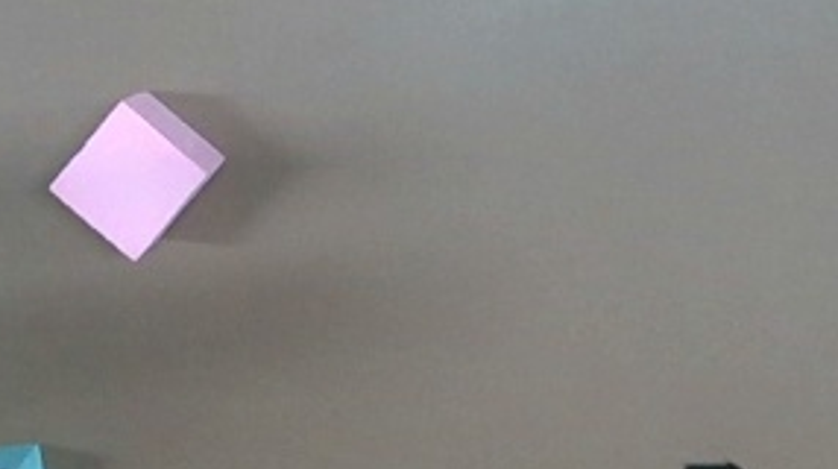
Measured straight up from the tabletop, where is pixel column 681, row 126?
Approx. 0.0 cm.
